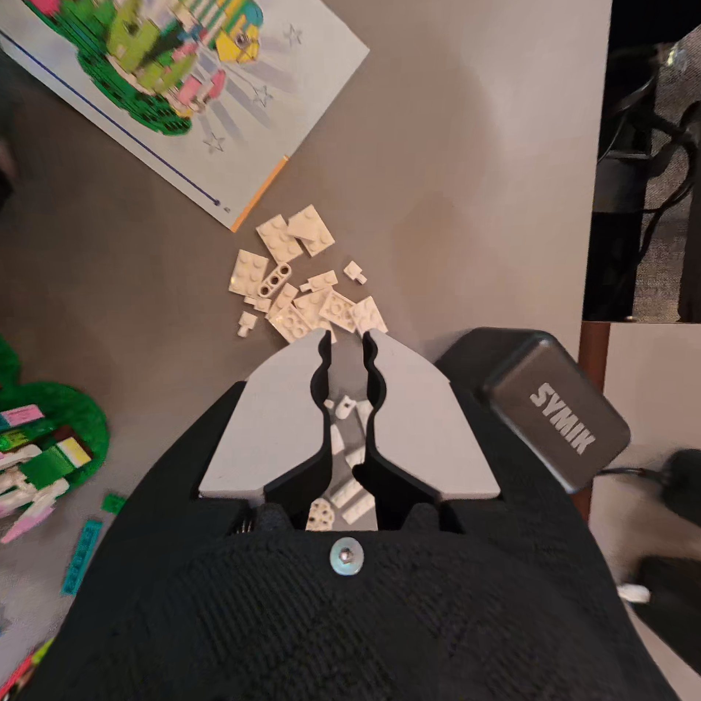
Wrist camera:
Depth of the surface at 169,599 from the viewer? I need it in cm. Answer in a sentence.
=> The surface at 169,599 lies at roughly 4.5 centimetres from the camera.
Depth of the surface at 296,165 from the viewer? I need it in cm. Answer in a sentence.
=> The surface at 296,165 lies at roughly 16.6 centimetres from the camera.
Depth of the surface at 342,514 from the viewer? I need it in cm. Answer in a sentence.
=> The surface at 342,514 lies at roughly 18.7 centimetres from the camera.
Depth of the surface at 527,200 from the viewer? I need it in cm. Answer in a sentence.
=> The surface at 527,200 lies at roughly 18.1 centimetres from the camera.
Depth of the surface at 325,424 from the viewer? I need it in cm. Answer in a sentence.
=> The surface at 325,424 lies at roughly 8.0 centimetres from the camera.
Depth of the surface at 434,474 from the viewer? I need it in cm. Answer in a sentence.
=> The surface at 434,474 lies at roughly 6.7 centimetres from the camera.
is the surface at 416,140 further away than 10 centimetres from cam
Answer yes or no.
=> yes
